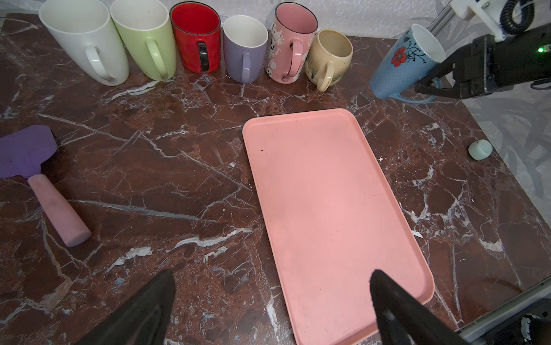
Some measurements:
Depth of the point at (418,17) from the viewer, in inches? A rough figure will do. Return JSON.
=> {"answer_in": 26}
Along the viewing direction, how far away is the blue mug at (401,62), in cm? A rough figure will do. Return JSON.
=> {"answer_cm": 33}
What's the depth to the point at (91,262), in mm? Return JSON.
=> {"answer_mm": 257}
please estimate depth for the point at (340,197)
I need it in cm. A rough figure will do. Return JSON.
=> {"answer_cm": 37}
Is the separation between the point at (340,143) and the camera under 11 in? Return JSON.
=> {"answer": false}
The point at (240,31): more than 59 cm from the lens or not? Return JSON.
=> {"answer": false}
